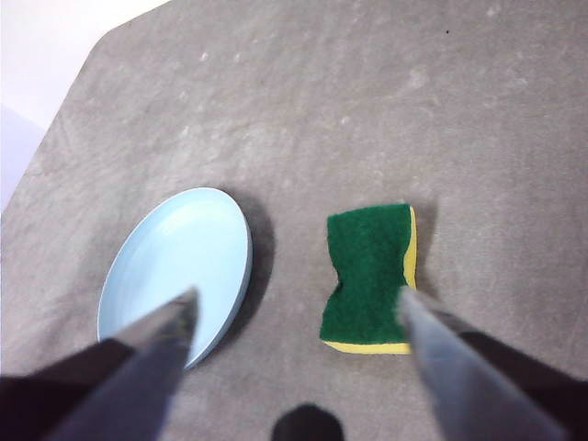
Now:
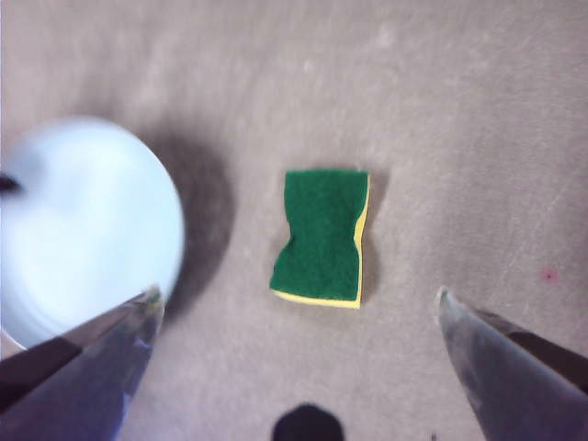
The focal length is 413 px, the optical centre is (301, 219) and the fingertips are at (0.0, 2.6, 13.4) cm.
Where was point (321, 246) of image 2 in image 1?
[368, 285]
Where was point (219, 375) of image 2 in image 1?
out of view
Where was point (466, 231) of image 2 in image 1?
[533, 251]
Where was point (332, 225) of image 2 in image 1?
[377, 262]
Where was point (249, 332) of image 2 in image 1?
[308, 394]
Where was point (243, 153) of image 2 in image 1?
[291, 211]
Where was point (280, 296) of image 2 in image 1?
[334, 348]
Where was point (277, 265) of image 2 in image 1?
[325, 313]
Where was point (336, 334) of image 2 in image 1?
[401, 388]
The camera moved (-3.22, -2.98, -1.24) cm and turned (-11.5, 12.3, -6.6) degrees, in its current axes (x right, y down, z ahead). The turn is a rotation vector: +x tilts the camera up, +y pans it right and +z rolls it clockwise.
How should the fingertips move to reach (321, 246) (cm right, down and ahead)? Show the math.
Match in image 1: (368, 285)
Lens distortion: small
With the camera's turn undone = (368, 285) rotated by (11.5, -12.3, 6.6) degrees = (275, 203)
Disparity in x = 275 − 321 = -46 px
Pixels from centre = 275 − 301 = -26 px
Depth = (focal length × move right − pixels from centre × move ahead) / disparity = (413 × (-3.22) − (-26) × (-1.24)) / (-46) = (-1329.86 − 32.24) / (-46) = -1362.1 / (-46) = 29.6 cm
Right of the camera = (x − centre x) × depth / focal length = (321 − 301) × 29.6 / 413 = 1.4 cm
Down from the camera = (y − centre y) × depth / focal length = (246 − 219) × 29.6 / 413 = 1.9 cm
From the fingertips = (right, down, depth) − fingertips = (1.4, 1.9, 29.6) − (0.0, 2.6, 13.4) = (1.4, -0.7, 16.2) cm
If I closed now, would that point be between the fingertips? no
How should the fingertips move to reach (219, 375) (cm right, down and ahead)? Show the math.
Match in image 1: out of view, so can't triangulate
Depth by eye ≈ 32.8 cm
Right of the camera = (x − centre x) × depth / focal length = (219 − 301) × 32.8 / 413 = -6.5 cm
Down from the camera = (y − centre y) × depth / focal length = (375 − 219) × 32.8 / 413 = 12.4 cm
From the fingertips = (right, down, depth) − fingertips = (-6.5, 12.4, 32.8) − (0.0, 2.6, 13.4) = (-6.5, 9.8, 19.4) cm
If I closed now, would that point be between the fingertips? no
